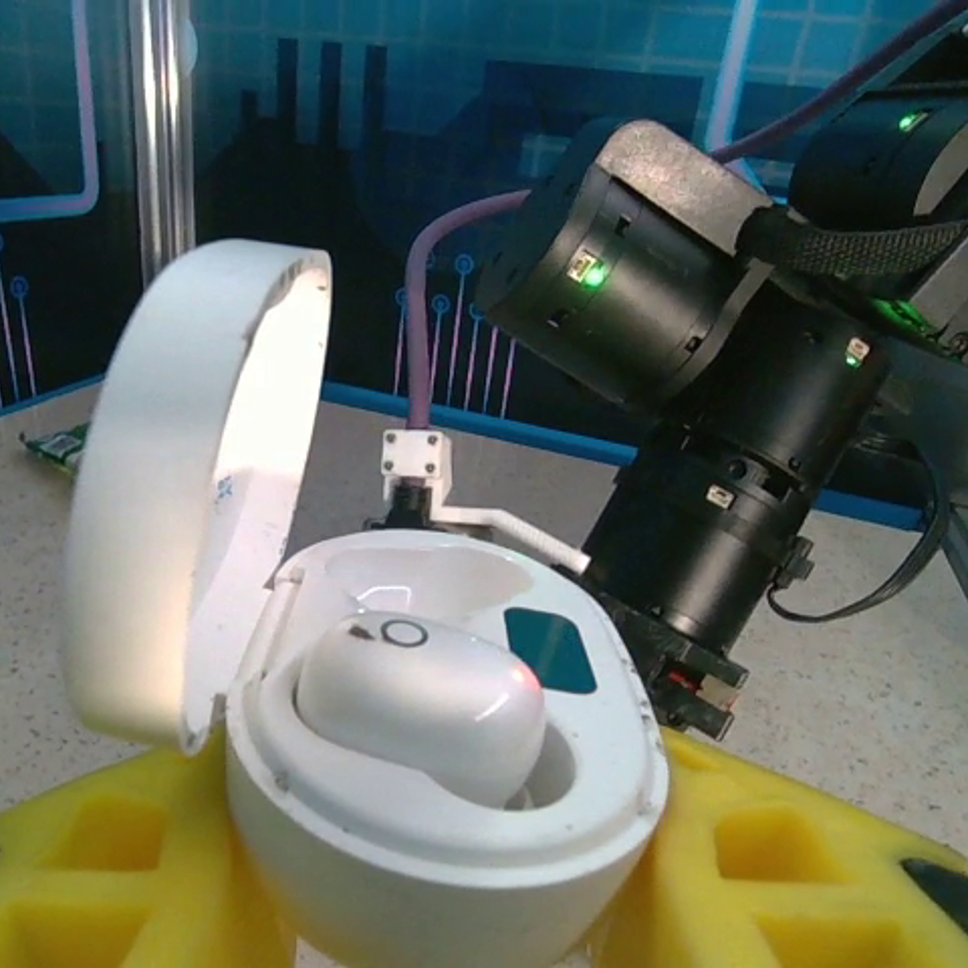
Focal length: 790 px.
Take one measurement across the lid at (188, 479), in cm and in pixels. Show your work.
Real size ≈ 4.0 cm
Endpoints: (125, 736), (248, 243)
Size in the image = sqrt((248 - 125)^2 + (736 - 243)^2) = 508 px
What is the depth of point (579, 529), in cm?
53.9
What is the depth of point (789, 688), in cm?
39.7
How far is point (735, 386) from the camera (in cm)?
23.5
